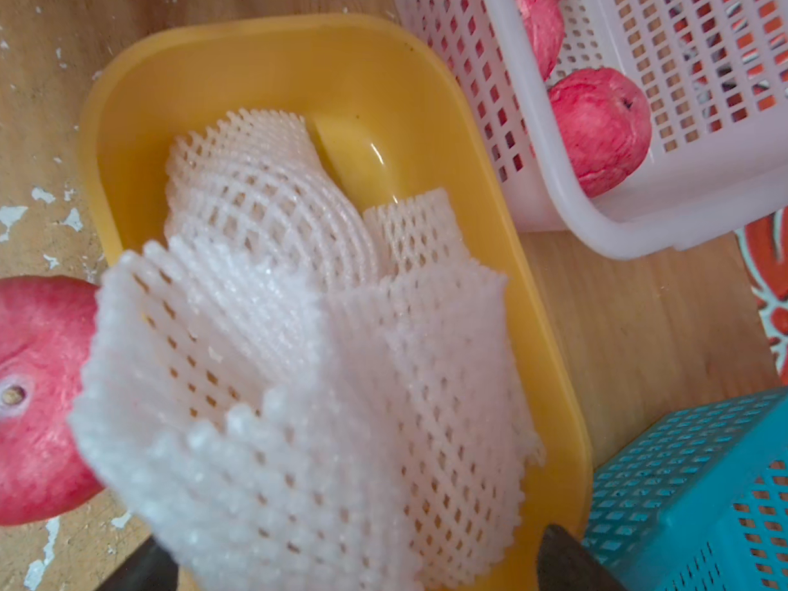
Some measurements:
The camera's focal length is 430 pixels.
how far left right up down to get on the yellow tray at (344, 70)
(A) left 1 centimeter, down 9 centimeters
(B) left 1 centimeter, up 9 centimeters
B
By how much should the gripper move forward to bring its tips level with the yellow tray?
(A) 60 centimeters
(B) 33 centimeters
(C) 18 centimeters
C
